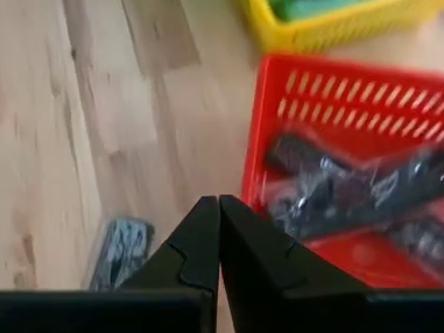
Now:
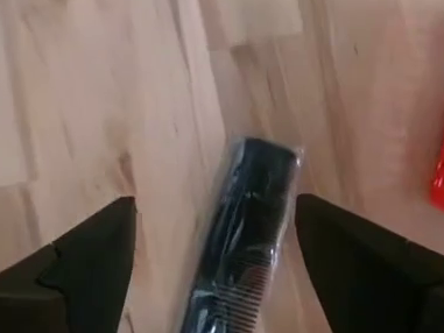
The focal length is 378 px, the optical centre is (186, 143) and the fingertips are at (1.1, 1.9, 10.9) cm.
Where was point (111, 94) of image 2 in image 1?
[20, 192]
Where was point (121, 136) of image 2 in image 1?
[26, 223]
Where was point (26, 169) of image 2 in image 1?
out of view
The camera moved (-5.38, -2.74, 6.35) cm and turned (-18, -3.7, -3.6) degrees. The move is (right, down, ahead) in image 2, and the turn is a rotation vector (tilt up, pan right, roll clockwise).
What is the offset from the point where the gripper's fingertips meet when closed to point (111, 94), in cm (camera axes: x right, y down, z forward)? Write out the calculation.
Same point in image 1: (20, 192)
Lens distortion: small
Corrected for the turn = (20, 192) rotated by (18, 3.7, 3.6) degrees = (48, 63)
Parallax in x = 48 − 111 = -63 px
Pixels from centre = 48 − 186 = -138 px
Depth = (focal length × move right − pixels from centre × move ahead) ÷ parallax = (378 × (-5.38) − (-138) × 6.35) ÷ (-63) = (-2033.64 − (-876.3)) ÷ (-63) = -1157.34 ÷ (-63) = 18.4 cm
Right of the camera = (x − centre x) × depth ÷ focal length = (111 − 186) × 18.4 ÷ 378 = -3.7 cm
Down from the camera = (y − centre y) × depth ÷ focal length = (94 − 143) × 18.4 ÷ 378 = -2.4 cm
From the fingertips = (right, down, depth) − fingertips = (-3.7, -2.4, 18.4) − (1.1, 1.9, 10.9) = (-4.8, -4.3, 7.5) cm
Would the fingertips close on that exact spot? no
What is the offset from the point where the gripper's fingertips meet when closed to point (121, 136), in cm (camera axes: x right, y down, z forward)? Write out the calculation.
Same point in image 1: (26, 223)
Lens distortion: small
Corrected for the turn = (26, 223) rotated by (18, 3.7, 3.6) degrees = (55, 93)
Parallax in x = 55 − 121 = -66 px
Pixels from centre = 55 − 186 = -131 px
Depth = (focal length × move right − pixels from centre × move ahead) ÷ parallax = (378 × (-5.38) − (-131) × 6.35) ÷ (-66) = (-2033.64 − (-831.85)) ÷ (-66) = -1201.79 ÷ (-66) = 18.2 cm
Right of the camera = (x − centre x) × depth ÷ focal length = (121 − 186) × 18.2 ÷ 378 = -3.1 cm
Down from the camera = (y − centre y) × depth ÷ focal length = (136 − 143) × 18.2 ÷ 378 = -0.3 cm
From the fingertips = (right, down, depth) − fingertips = (-3.1, -0.3, 18.2) − (1.1, 1.9, 10.9) = (-4.2, -2.2, 7.3) cm
Would the fingertips close on that exact spot? no
